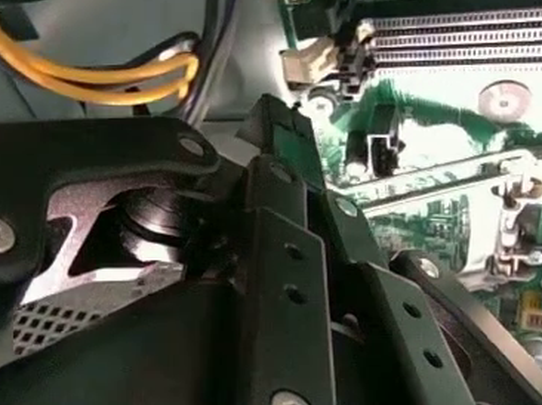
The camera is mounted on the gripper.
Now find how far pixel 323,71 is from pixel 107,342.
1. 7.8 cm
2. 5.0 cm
1
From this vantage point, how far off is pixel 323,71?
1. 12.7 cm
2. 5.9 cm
1
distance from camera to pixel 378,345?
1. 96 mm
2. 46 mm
1
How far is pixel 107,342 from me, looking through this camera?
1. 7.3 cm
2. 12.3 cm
1
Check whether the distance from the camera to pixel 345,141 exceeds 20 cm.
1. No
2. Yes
1
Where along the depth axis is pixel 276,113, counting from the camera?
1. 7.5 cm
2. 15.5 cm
2
